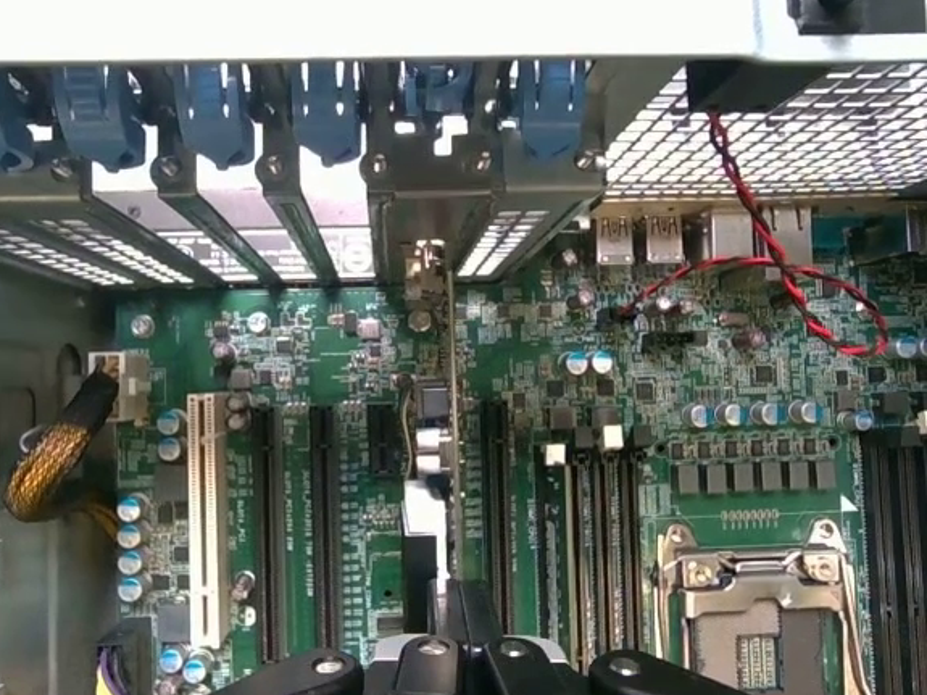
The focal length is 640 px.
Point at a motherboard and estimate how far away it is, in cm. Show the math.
Location: (674, 466)
Edges: (117, 466), (911, 477)
Apparent span = √((911 - 117)² + (477 - 466)²) = 794 px
Actual span ≈ 29.3 cm
Distance = focal length × actual span / apparent span = 640 × 29.3 / 794 = 23.6 cm
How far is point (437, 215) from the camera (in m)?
0.142
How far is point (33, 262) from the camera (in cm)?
17.4
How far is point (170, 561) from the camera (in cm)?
22.5
